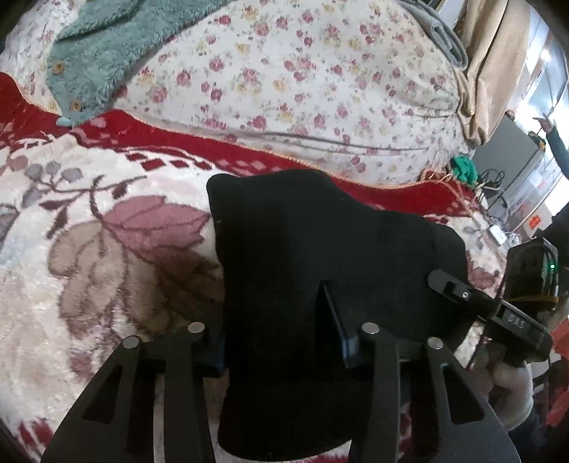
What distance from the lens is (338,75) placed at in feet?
1.28

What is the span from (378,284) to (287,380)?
0.09 meters

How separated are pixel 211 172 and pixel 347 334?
238 millimetres

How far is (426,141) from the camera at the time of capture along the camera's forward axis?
0.50 meters

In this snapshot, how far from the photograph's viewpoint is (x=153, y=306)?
0.12 meters

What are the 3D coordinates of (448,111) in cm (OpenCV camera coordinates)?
(53.1, -38.6, 50.4)

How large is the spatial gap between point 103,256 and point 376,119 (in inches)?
21.44

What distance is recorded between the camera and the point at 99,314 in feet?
0.31

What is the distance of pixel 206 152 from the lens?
0.950 ft

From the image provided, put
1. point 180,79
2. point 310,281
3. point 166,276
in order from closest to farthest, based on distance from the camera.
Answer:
point 310,281
point 166,276
point 180,79

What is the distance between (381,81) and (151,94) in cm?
50.4

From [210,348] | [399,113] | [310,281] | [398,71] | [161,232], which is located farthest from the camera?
[399,113]

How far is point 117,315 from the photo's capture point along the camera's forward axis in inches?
3.99

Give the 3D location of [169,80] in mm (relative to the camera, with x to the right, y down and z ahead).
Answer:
(-190, -253, 276)

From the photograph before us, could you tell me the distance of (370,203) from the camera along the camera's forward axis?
426mm

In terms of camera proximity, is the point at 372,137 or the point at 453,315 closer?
the point at 453,315

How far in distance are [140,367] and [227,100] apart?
384 mm

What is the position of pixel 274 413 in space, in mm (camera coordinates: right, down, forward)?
(-4, 81, 76)

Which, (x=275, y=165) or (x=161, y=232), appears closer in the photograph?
(x=161, y=232)

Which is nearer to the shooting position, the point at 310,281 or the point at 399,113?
the point at 310,281

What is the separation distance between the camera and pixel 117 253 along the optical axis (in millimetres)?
127

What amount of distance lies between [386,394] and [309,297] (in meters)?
0.07

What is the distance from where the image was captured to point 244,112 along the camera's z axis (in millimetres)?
344
